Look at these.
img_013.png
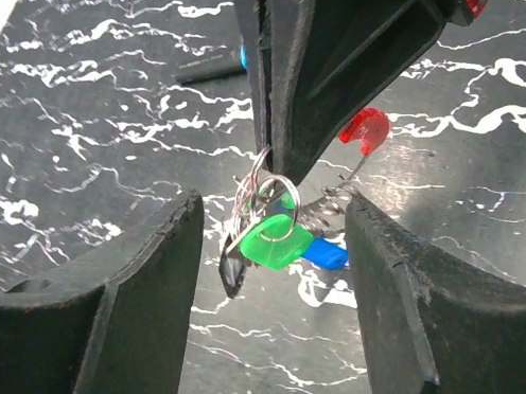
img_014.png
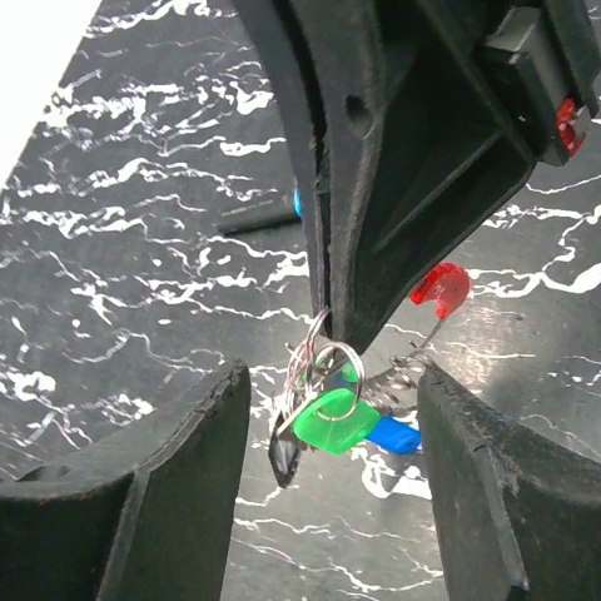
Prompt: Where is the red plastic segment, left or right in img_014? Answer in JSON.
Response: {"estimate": "right"}

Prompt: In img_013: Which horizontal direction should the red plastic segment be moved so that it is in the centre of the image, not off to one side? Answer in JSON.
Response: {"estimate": "left"}

